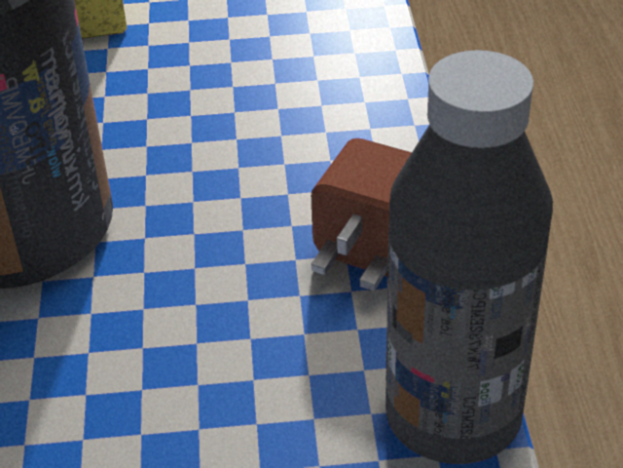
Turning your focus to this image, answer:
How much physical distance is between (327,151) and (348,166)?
7.4cm

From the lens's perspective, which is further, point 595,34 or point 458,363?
point 595,34

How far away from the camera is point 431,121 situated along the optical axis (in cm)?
34.8

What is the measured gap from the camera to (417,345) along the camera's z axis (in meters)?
0.393

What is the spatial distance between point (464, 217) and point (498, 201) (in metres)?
0.011

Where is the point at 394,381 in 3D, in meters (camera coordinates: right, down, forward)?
(0.029, 0.052, 0.418)

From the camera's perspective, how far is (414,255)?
0.368m

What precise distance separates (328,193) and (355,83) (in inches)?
5.30

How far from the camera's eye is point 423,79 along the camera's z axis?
599 millimetres

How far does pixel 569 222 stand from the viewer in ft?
5.965

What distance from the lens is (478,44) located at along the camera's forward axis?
217.7cm

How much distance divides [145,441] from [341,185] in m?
0.127

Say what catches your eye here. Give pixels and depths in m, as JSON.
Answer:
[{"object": "plug", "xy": [355, 209], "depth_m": 0.477}]

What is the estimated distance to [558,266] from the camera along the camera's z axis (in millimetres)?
1749

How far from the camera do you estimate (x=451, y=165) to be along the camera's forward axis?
349 mm

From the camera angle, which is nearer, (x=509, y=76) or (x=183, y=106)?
(x=509, y=76)

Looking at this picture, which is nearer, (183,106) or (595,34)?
(183,106)

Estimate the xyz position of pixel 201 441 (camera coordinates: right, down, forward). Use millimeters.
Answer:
(-41, 76, 438)
